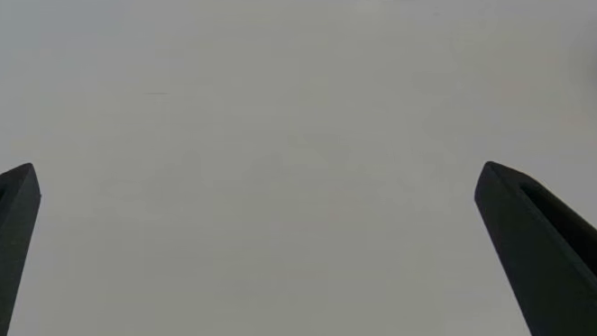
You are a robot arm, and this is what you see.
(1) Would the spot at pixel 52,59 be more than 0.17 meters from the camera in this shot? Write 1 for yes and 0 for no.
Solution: 1
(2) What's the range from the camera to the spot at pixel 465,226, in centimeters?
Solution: ~27.6 centimeters.
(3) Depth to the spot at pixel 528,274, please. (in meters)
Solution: ~0.106 meters.
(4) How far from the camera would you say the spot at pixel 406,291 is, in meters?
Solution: ~0.237 meters.
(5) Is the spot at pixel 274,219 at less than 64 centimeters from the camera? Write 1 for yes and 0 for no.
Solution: 1
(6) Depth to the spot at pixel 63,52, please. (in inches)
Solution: ~13.5 inches.
